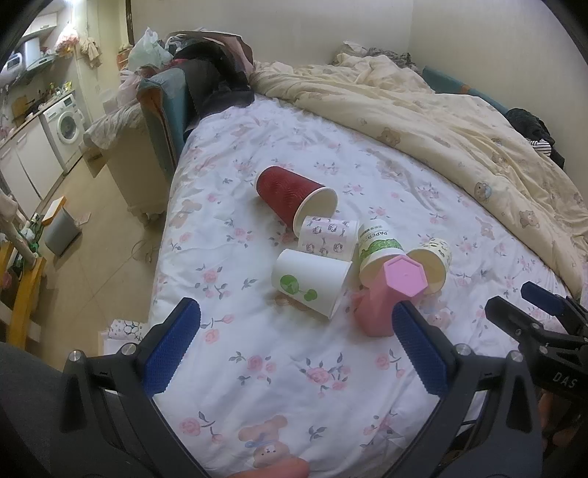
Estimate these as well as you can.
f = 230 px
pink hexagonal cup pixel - (390, 294)
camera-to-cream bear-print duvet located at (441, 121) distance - 63.3 centimetres
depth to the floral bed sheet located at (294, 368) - 21.8 centimetres
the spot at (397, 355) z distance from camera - 23.1 centimetres
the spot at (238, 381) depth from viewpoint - 19.5 centimetres
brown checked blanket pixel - not visible
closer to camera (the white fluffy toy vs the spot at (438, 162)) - not in this picture
